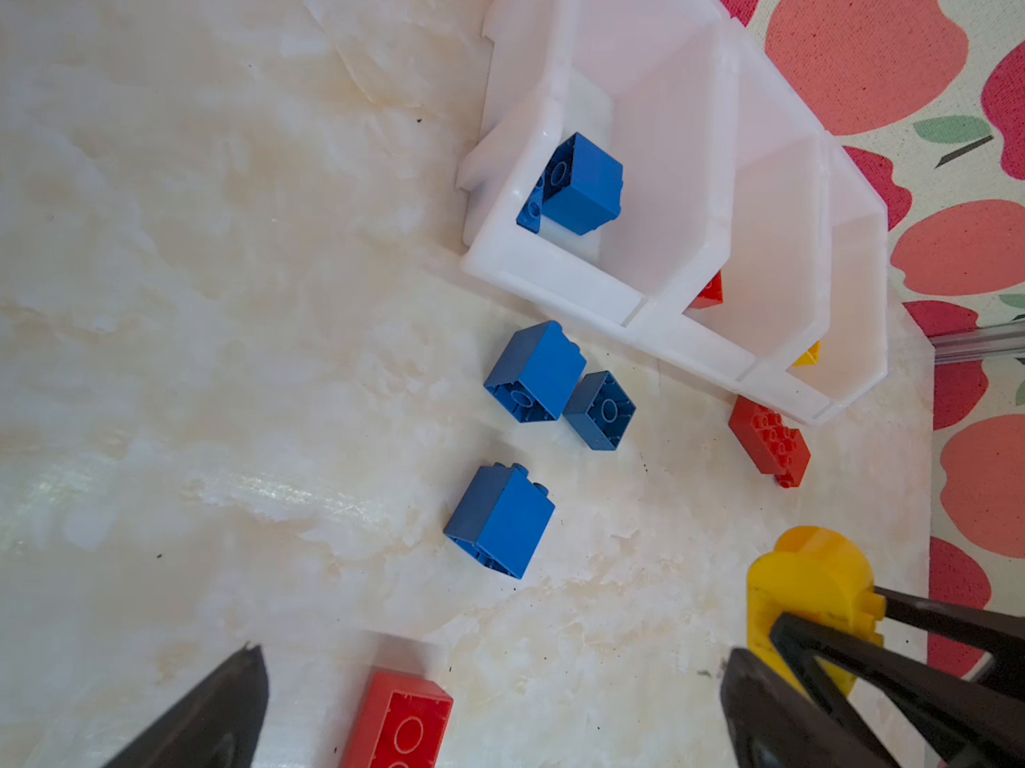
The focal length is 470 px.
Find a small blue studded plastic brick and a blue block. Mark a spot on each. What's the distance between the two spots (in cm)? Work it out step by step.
Small blue studded plastic brick: pixel (598, 412), depth ~ 27.2 cm
Blue block: pixel (505, 508), depth ~ 21.7 cm
Difference across the image ~ 6.8 cm
Depth difference = 27.2 - 21.7 = 5.5 cm
Distance = sqrt(difference across the image**2 + depth difference**2) = sqrt(6.8**2 + 5.5**2) = 8.7 cm
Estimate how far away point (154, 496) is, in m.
0.170
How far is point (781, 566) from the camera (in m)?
0.192
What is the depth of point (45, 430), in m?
0.155
